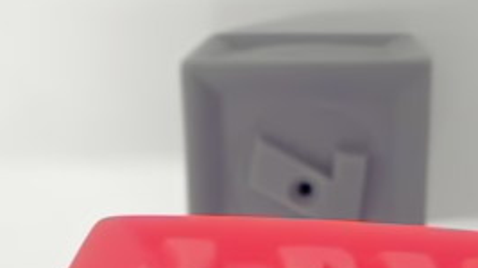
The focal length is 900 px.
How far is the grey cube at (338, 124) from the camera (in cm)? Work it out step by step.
Physical size ≈ 5.3 cm
Edge pixels: (184, 117), (426, 128)
Size in pixels = √((426 − 184)² + (128 − 117)²) = 242 px
Distance from the camera = focal length × physical size / size in pixels = 900 × 5.3 / 242 = 19.7 cm
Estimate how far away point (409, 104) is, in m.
0.197
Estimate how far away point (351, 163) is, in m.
0.201
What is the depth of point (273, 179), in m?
0.202
